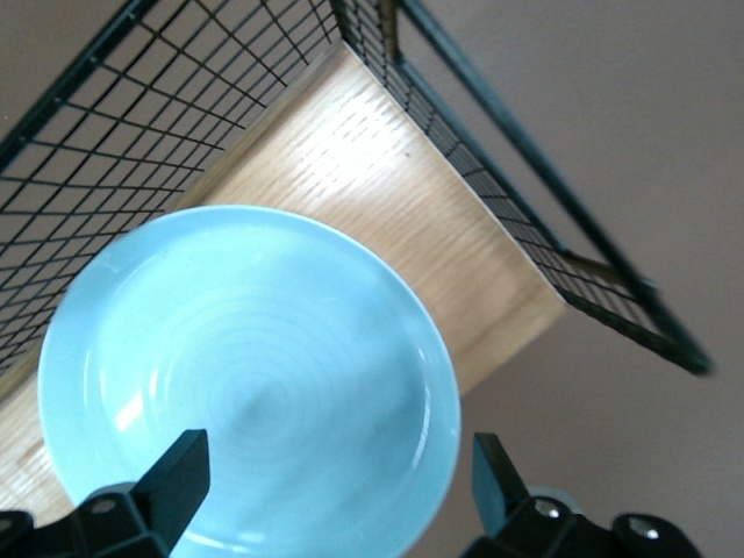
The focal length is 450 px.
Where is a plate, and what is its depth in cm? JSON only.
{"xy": [251, 383], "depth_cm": 20.1}
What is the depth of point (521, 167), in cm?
34.3
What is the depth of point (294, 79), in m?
0.19
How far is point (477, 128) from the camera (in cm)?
34.0
